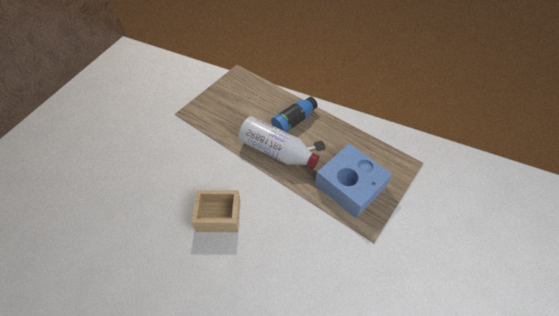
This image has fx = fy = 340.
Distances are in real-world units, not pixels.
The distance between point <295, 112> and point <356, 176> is 190 mm.
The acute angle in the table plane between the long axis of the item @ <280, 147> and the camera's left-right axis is 31°.
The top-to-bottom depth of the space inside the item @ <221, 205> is 32 mm.
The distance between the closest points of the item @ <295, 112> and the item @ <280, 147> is 10 mm.
